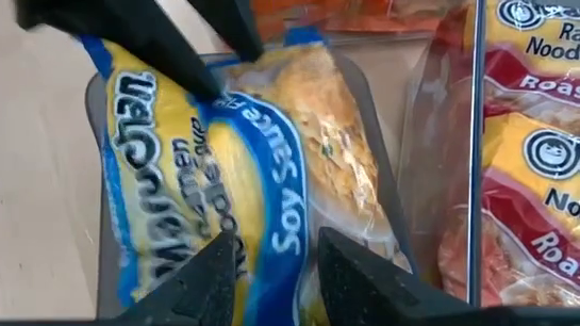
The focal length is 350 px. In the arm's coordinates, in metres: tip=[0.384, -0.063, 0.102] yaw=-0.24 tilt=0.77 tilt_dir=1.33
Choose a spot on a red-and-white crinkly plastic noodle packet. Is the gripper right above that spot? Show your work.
Red-and-white crinkly plastic noodle packet: pixel (532, 80)
Where the gripper would land: (275, 251)
Error right in the image ~ 0.147 m
Error up in the image ~ 0.104 m
Image right, in the arm's axes = (cos(yaw), sin(yaw)) = (cos(-0.24), sin(-0.24)) = (0.971, -0.238)
Image up, in the arm's axes = (-sin(yaw), cos(yaw)) = (0.238, 0.971)
Move = error right * image right + error up * image up = 0.147 * (0.971, -0.238) + 0.104 * (0.238, 0.971) = (0.167, 0.066) m
Goal = tip + move = (0.384, -0.063) + (0.167, 0.066) = (0.551, 0.003) m
Length of the move = sqrt(0.167**2 + 0.066**2) = 0.180 m
Lined up (within 0.02 m)? 0.180 >= 0.02, so no
